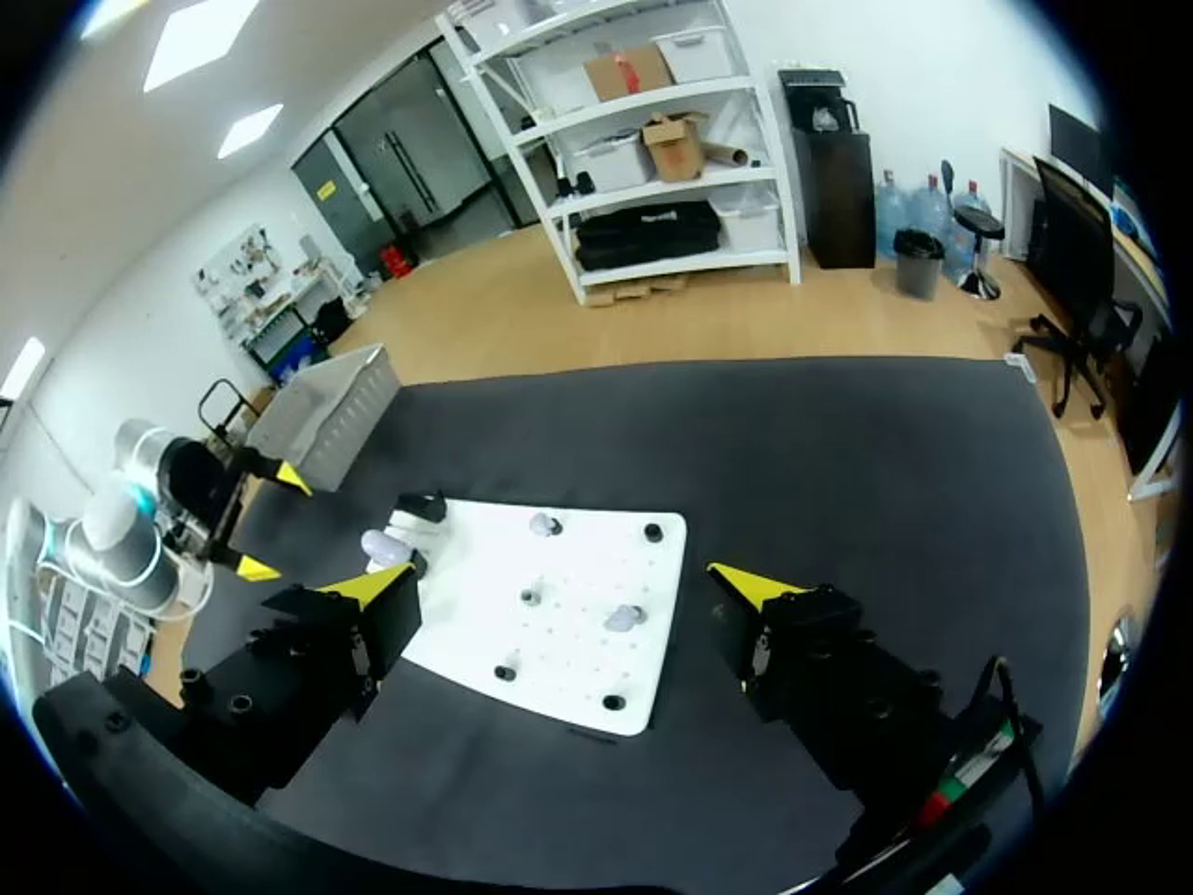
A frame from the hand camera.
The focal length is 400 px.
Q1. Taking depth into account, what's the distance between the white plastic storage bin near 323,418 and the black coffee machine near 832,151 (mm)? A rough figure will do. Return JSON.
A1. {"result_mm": 2027}

